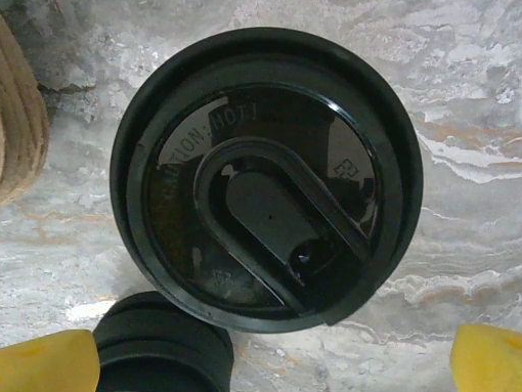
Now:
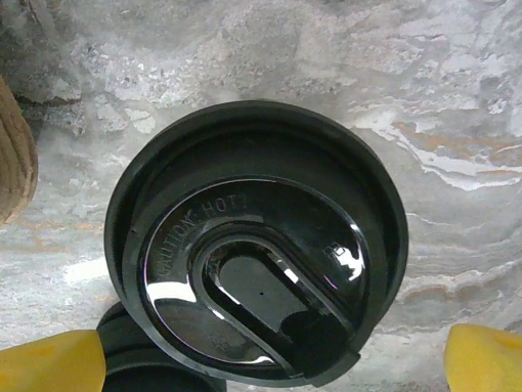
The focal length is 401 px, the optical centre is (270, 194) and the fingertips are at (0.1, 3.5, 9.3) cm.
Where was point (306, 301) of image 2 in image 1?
[318, 229]
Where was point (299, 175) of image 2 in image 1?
[308, 82]
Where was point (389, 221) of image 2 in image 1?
[402, 151]
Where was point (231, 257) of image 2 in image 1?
[239, 174]
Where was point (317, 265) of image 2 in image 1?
[329, 186]
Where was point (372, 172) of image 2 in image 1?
[383, 96]
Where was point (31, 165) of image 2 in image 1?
[42, 136]
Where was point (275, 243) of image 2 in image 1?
[285, 157]
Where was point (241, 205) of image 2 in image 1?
[250, 116]
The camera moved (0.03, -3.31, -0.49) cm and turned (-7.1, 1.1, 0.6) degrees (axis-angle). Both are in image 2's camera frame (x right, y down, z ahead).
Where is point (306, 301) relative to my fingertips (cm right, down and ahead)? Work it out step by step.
Same point in image 1: (318, 229)
Lens distortion: small
Without the rotation = (318, 229) rotated by (7.1, -1.1, -0.6) degrees = (310, 179)
Disparity in y = 179 − 301 = -122 px
Pixels from centre = 179 − 194 = -15 px
Depth = (focal length × move down − pixels from centre × move ahead) ÷ disparity = (401 × (-3.31) − (-15) × (-0.49)) ÷ (-122) = (-1327.31 − 7.35) ÷ (-122) = -1334.66 ÷ (-122) = 10.9 cm
Right of the camera = (x − centre x) × depth ÷ focal length = (306 − 270) × 10.9 ÷ 401 = 1.0 cm
Down from the camera = (y − centre y) × depth ÷ focal length = (301 − 194) × 10.9 ÷ 401 = 2.9 cm
From the fingertips = (right, down, depth) − fingertips = (1.0, 2.9, 10.9) − (0.1, 3.5, 9.3) = (0.9, -0.6, 1.6) cm
Is that point where the fingertips would close? no
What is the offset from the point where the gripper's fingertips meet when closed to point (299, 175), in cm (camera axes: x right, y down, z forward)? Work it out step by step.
Same point in image 1: (308, 82)
Lens distortion: small
Without the rotation = (308, 82) rotated by (7.1, -1.1, -0.6) degrees = (300, 26)
Disparity in y = 26 − 175 = -149 px
Pixels from centre = 26 − 194 = -168 px
Depth = (focal length × move down − pixels from centre × move ahead) ÷ disparity = (401 × (-3.31) − (-168) × (-0.49)) ÷ (-149) = (-1327.31 − 82.32) ÷ (-149) = -1409.63 ÷ (-149) = 9.5 cm
Right of the camera = (x − centre x) × depth ÷ focal length = (299 − 270) × 9.5 ÷ 401 = 0.7 cm
Down from the camera = (y − centre y) × depth ÷ focal length = (175 − 194) × 9.5 ÷ 401 = -0.5 cm
From the fingertips = (right, down, depth) − fingertips = (0.7, -0.5, 9.5) − (0.1, 3.5, 9.3) = (0.6, -4.0, 0.2) cm
Is that point where the fingertips would close? no
